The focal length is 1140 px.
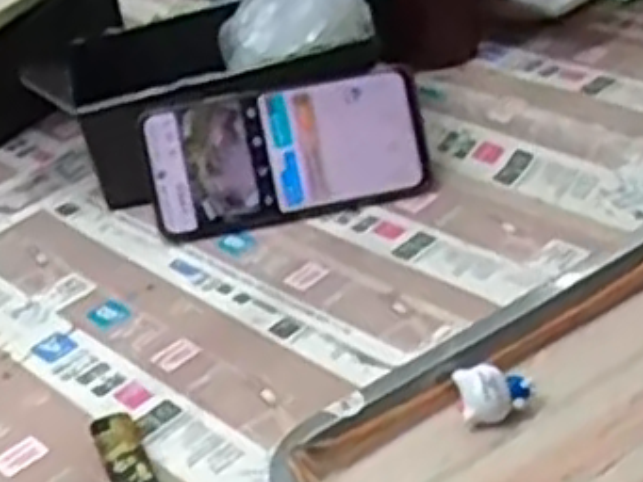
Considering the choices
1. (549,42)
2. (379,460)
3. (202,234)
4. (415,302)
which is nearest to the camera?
(379,460)

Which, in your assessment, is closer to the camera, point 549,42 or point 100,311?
point 100,311

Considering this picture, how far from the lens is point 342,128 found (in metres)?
0.667

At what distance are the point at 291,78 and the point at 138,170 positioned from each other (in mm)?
104

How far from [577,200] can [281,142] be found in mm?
170

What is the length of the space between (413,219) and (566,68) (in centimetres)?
16.7

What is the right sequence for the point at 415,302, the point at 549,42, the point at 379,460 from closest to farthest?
the point at 379,460 < the point at 415,302 < the point at 549,42

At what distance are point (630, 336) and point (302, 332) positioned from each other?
0.160 m

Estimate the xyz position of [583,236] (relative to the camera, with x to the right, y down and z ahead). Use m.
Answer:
(0.143, -0.002, 0.629)

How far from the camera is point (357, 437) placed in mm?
493

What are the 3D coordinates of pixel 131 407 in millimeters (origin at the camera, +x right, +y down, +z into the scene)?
(-92, 81, 543)

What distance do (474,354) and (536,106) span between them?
0.216 metres

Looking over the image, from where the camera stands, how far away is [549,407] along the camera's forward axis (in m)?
0.516

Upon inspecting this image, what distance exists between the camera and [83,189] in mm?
705

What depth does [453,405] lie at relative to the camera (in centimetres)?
51.4

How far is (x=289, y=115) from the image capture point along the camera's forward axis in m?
0.659

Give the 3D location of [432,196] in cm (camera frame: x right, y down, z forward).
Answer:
(6.5, -2.6, 66.7)

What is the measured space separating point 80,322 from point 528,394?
24.0 cm

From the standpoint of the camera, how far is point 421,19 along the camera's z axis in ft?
2.507

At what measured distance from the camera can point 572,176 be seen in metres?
0.655

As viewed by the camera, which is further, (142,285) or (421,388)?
(142,285)

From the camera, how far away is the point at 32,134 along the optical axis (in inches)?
30.45

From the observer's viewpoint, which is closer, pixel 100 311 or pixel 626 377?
pixel 626 377
